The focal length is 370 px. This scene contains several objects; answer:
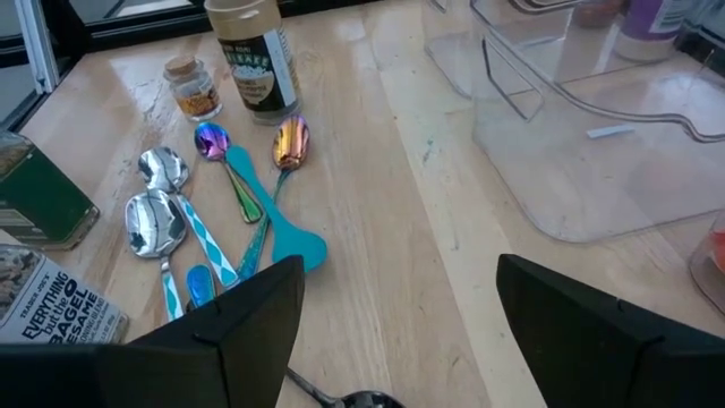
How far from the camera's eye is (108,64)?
516 millimetres

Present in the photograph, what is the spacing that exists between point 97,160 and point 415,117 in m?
0.318

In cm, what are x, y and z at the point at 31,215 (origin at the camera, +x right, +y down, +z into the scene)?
(-23.5, 0.7, 25.4)

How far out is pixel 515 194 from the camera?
270 millimetres

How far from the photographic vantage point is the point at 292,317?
9.4 centimetres

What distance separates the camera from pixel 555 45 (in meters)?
0.406

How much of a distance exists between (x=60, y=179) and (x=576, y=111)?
1.130 feet

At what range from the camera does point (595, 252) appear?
0.231 metres

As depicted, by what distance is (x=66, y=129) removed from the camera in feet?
1.342

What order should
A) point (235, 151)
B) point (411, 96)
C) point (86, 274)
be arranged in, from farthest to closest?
point (411, 96)
point (235, 151)
point (86, 274)

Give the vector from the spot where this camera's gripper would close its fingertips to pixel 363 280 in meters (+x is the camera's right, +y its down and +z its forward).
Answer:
(-0.012, 0.030, 0.128)

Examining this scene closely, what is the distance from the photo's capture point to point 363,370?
7.89 inches

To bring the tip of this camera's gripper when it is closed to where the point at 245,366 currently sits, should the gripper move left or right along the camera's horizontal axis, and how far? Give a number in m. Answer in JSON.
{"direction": "left", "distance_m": 0.033}

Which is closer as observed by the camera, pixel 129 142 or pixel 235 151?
pixel 235 151

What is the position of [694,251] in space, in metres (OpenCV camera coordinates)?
(0.204, 0.028, 0.223)

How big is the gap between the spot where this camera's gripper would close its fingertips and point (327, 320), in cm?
12.8

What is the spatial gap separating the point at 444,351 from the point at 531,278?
0.131 meters

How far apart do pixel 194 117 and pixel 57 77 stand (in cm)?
27.2

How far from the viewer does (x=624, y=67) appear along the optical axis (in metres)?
0.360

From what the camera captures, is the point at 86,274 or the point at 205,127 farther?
the point at 205,127

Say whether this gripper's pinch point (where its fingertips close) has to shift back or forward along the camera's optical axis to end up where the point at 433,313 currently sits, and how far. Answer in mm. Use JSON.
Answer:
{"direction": "forward", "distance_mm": 108}

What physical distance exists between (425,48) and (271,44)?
0.663 ft

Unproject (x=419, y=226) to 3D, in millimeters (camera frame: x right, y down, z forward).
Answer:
(39, 15, 261)

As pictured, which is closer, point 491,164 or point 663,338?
point 663,338

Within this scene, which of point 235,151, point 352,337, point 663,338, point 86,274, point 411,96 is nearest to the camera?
point 663,338

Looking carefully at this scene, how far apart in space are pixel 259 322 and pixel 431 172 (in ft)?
0.787

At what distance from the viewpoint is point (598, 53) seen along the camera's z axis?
38.2 centimetres
